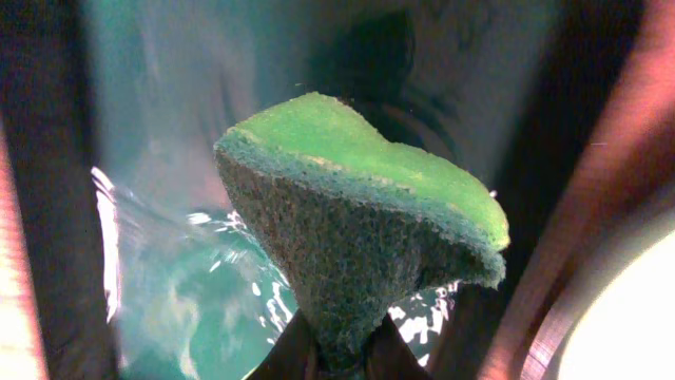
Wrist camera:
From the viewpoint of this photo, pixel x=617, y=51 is 12.2 cm away.
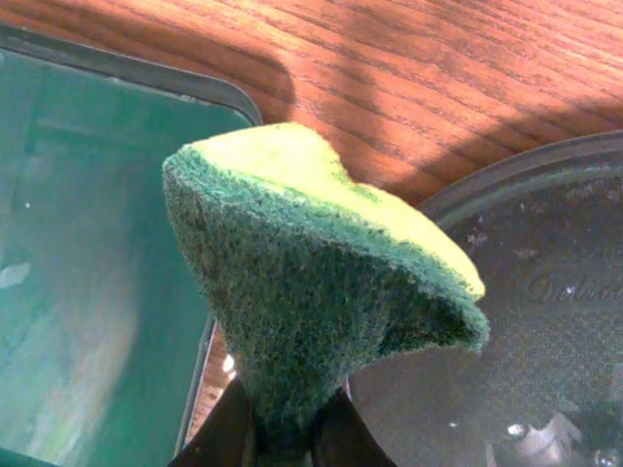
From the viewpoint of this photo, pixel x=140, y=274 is 22.8 cm away.
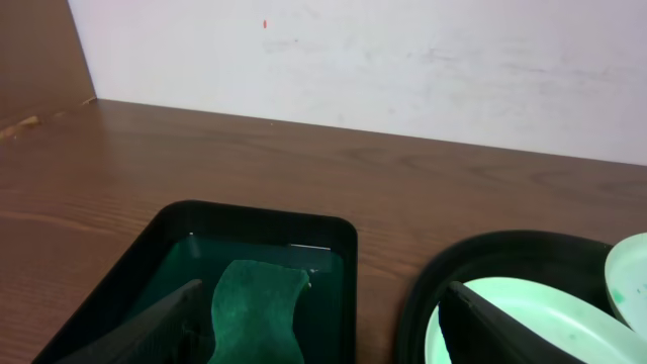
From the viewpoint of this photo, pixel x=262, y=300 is 24.4 cm away.
